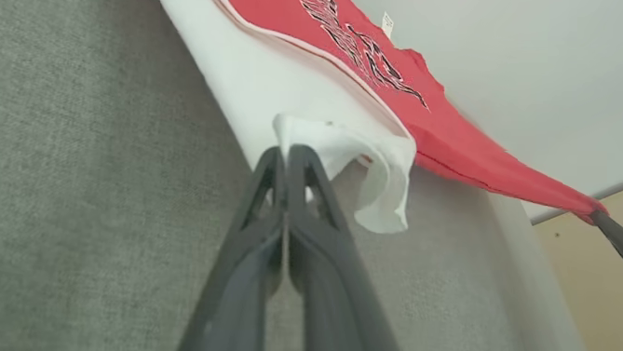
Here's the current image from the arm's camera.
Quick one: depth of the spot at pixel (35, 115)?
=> 147 mm
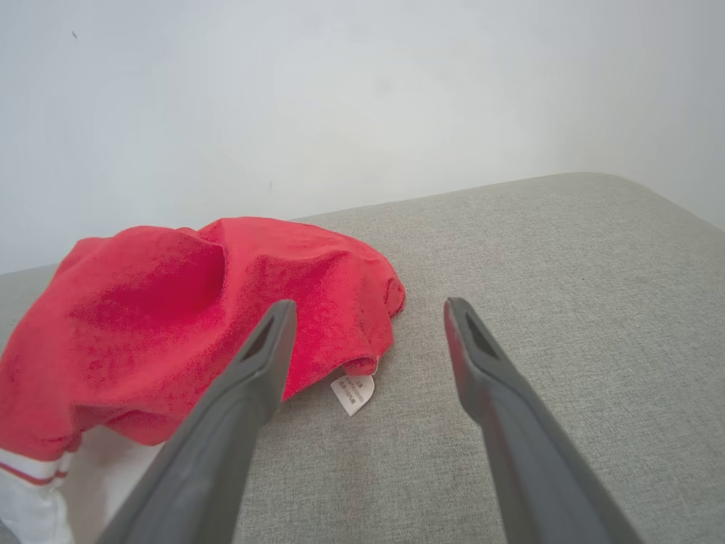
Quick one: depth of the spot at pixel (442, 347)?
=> 233 mm
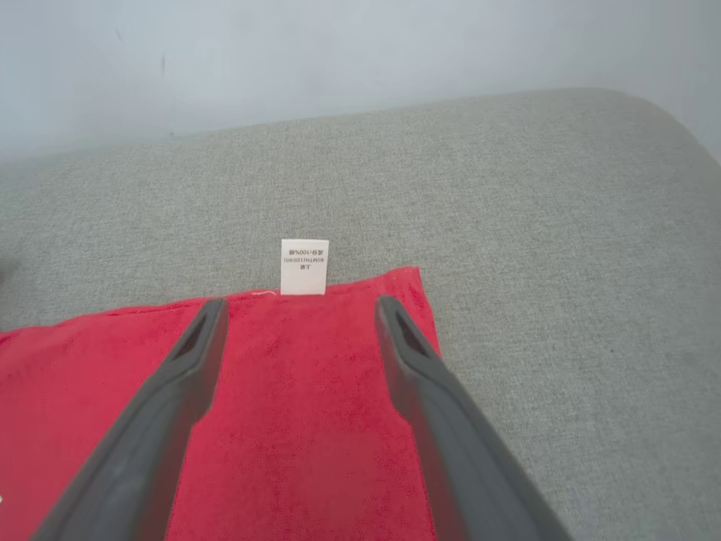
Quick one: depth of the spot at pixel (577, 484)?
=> 168 mm
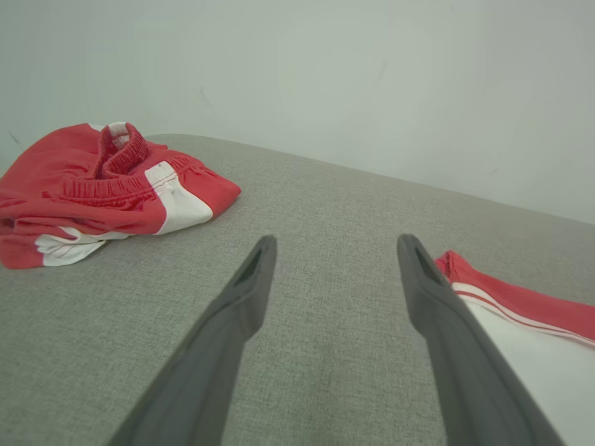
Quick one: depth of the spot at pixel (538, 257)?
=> 286 mm
